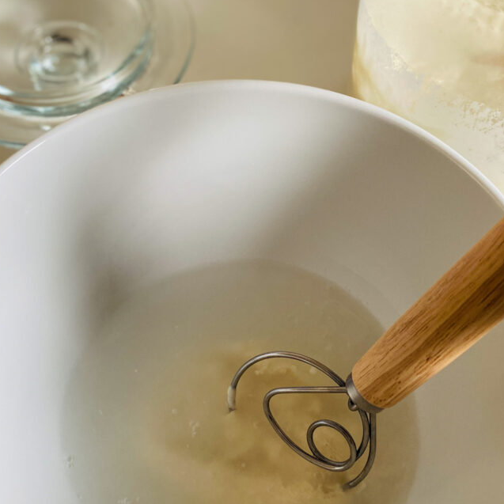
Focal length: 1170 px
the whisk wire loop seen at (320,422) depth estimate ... 19.8 inches.
